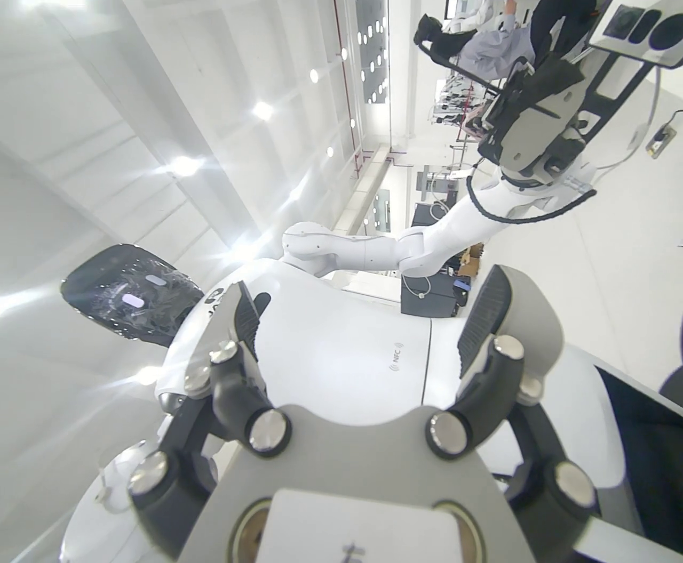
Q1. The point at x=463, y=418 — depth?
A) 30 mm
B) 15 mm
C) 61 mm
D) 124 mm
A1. C

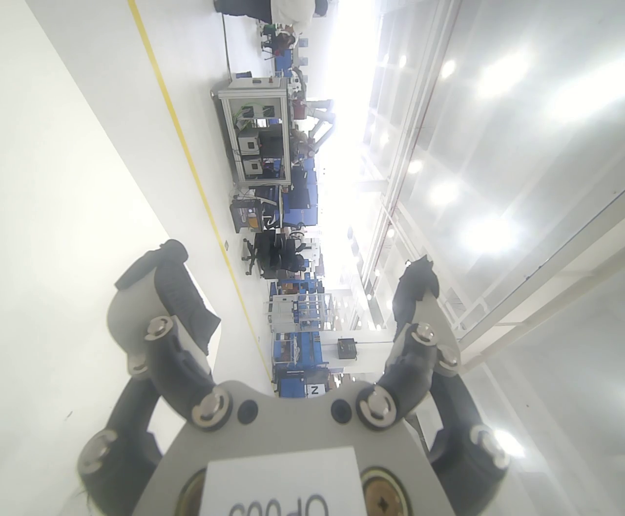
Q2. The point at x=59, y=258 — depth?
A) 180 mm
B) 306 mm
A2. B

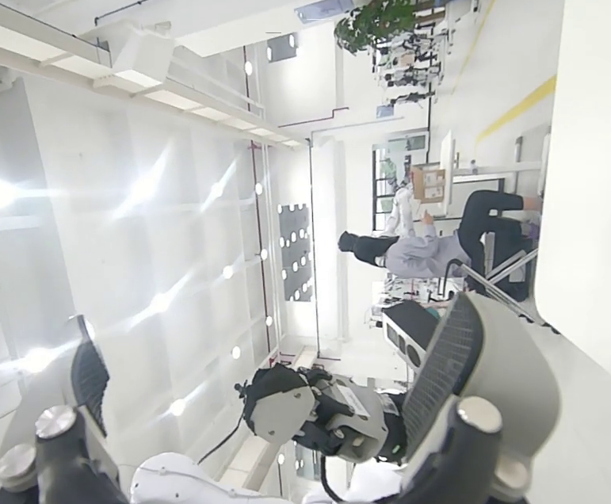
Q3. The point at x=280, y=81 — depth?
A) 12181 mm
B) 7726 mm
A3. B

